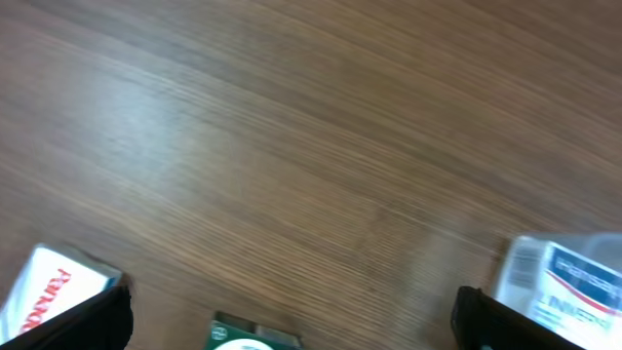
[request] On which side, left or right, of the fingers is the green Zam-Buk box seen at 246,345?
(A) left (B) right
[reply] (A)
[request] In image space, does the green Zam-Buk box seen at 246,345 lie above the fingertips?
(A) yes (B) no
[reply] (B)
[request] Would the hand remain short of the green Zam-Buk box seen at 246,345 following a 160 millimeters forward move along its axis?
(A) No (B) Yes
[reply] (A)
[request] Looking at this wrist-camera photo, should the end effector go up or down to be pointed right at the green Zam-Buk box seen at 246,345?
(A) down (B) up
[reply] (A)
